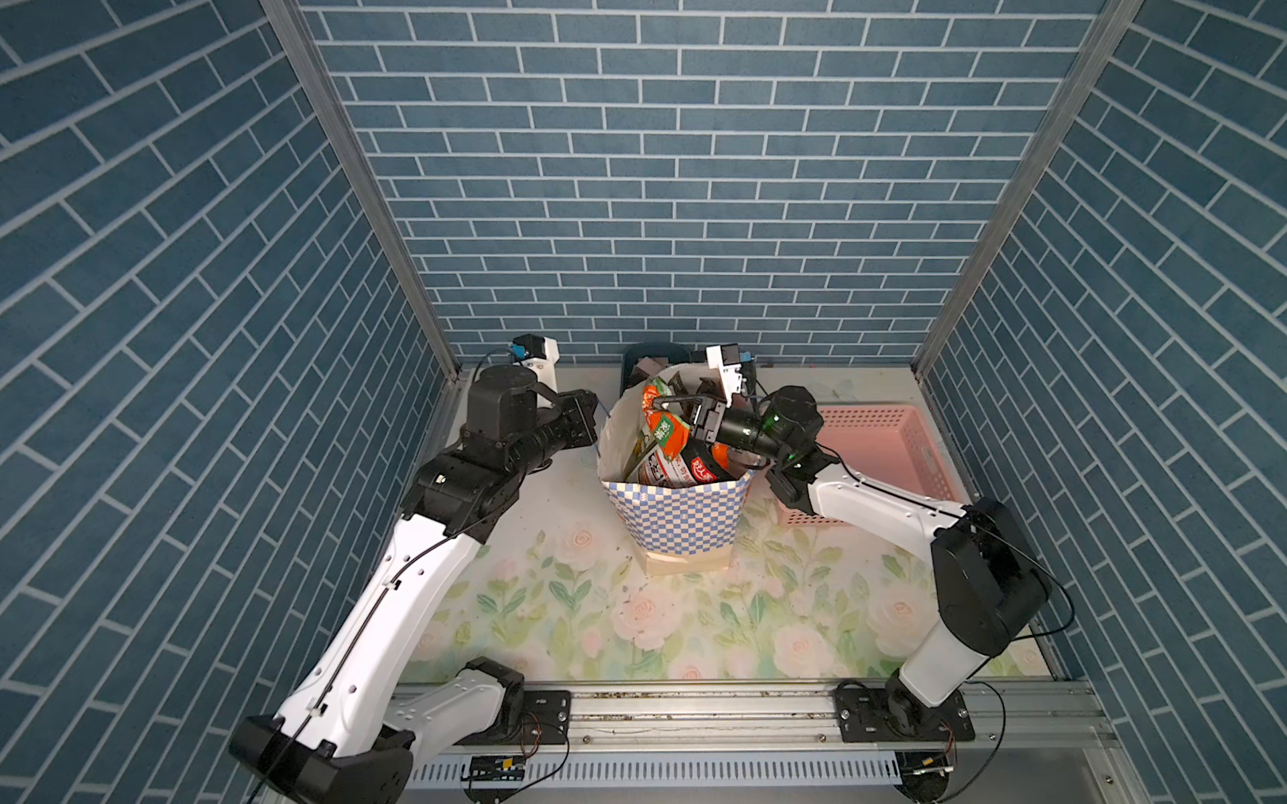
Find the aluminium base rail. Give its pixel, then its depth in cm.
(621, 721), 76.1 cm
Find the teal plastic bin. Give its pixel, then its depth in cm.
(653, 349), 120.9 cm
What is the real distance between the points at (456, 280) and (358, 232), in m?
0.211
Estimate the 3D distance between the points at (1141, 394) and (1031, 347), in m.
0.224
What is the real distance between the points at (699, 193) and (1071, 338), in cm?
68.6
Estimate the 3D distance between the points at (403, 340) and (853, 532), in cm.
101.1
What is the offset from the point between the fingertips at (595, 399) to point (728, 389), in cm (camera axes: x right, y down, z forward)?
18.7, -1.4, 0.8
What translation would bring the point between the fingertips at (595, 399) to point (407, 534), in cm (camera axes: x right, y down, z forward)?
-12.9, 12.5, -25.6
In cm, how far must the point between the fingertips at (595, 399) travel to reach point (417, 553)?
32.1
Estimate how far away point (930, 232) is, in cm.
100.8
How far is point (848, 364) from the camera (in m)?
1.285
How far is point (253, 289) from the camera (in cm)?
67.2
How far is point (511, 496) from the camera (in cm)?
49.5
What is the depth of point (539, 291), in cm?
110.7
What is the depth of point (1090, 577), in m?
0.776
